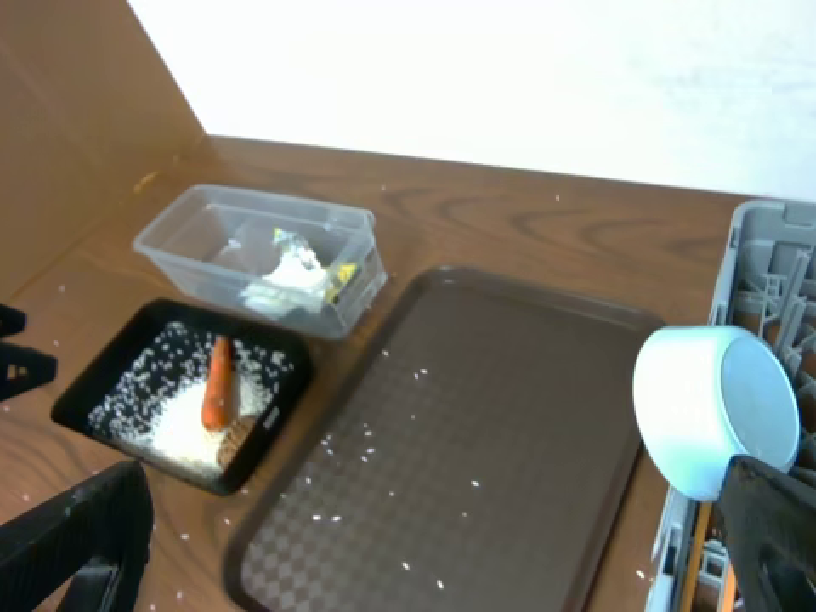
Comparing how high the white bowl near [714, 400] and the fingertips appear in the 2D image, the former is higher.
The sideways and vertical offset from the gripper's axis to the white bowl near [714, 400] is 6.3 inches to the right and 4.5 inches down.
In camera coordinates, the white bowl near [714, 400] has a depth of 12.7 inches.
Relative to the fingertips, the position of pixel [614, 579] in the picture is lower.
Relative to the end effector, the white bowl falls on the right.
